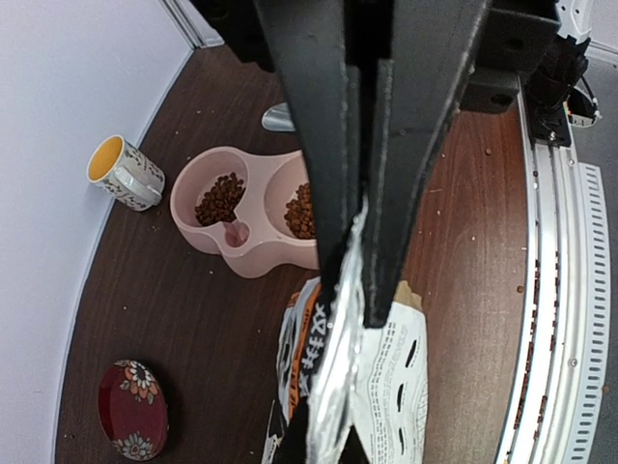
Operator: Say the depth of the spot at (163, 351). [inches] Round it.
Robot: Looks like 17 inches.
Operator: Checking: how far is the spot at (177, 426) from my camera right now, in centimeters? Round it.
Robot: The depth is 38 centimeters.
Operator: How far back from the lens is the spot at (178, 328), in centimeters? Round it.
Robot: Maybe 43 centimeters.
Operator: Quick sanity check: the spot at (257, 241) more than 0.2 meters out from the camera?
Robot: yes
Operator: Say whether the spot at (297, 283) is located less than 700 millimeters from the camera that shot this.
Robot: yes
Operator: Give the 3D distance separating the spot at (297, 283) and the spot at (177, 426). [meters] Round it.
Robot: It's about 0.27 meters.
